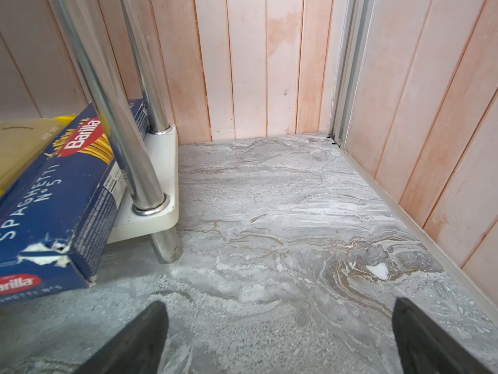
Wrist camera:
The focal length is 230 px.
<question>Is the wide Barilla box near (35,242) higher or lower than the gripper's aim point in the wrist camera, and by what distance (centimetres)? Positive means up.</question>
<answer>0.4</answer>
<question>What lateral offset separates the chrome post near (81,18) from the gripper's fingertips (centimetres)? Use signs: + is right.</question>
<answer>-10.4</answer>
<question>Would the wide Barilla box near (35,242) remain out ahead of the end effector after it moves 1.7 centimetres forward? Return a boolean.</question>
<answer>True</answer>
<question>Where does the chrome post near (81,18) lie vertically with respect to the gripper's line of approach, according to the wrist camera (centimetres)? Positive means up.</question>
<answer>10.5</answer>
